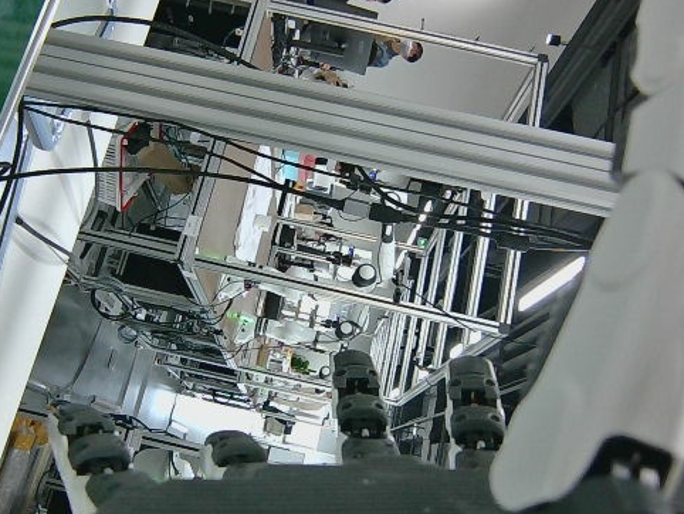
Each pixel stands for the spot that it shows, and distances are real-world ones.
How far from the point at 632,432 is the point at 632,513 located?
0.01 m

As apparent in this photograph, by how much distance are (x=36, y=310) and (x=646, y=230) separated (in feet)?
4.03

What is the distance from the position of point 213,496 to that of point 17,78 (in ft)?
1.38

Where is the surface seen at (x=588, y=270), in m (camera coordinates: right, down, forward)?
(0.039, 0.002, 0.108)

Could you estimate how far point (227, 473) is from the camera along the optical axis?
230 mm

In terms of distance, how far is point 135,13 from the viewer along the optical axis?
136.7 cm

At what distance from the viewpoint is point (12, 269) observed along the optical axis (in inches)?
41.37

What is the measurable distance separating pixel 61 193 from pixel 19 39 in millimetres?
814

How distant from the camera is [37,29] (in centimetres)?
45.7

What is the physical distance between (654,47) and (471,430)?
158mm

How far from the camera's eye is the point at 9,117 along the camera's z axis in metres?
0.44

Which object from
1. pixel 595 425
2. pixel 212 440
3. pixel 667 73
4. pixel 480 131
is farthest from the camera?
pixel 480 131

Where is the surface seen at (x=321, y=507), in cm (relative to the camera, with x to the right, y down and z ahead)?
(-0.4, 4.4, 11.4)

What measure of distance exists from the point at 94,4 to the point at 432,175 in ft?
2.18

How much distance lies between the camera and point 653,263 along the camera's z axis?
0.11 m

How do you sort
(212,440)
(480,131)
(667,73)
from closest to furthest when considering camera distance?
1. (667,73)
2. (212,440)
3. (480,131)

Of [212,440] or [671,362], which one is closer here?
[671,362]

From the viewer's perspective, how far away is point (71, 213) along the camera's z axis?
125.0 centimetres

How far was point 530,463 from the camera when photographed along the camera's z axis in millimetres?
100

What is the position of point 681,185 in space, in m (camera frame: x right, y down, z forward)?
(0.063, -0.013, 0.126)

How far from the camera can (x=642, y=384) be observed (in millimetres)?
96

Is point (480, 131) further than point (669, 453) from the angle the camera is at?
Yes
